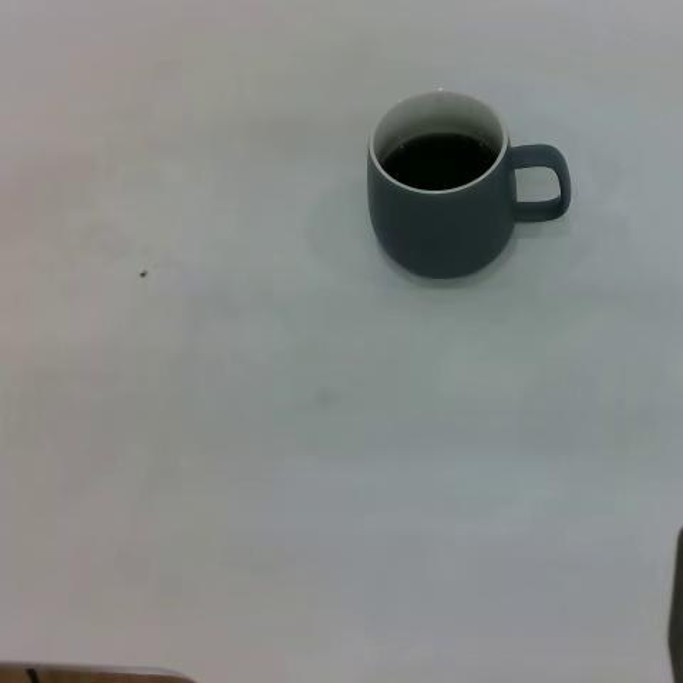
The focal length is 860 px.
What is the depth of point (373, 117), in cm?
65.4
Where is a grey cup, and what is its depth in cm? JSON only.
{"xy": [434, 235], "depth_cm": 52.4}
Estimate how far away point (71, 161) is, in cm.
63.4
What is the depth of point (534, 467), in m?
0.52
